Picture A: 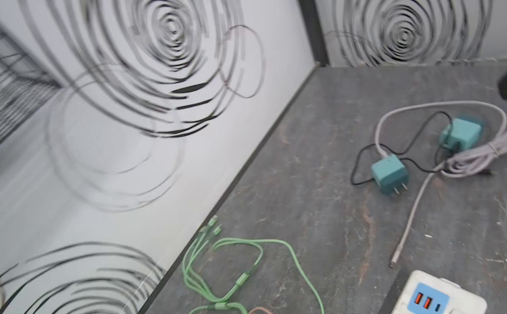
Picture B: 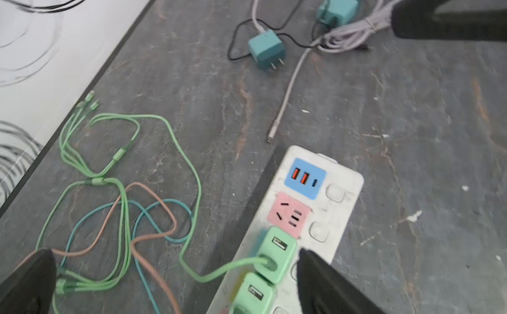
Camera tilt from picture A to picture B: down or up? Down.
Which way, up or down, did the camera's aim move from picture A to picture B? Down.
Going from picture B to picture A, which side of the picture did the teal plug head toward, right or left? Right.
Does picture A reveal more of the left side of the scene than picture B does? Yes.
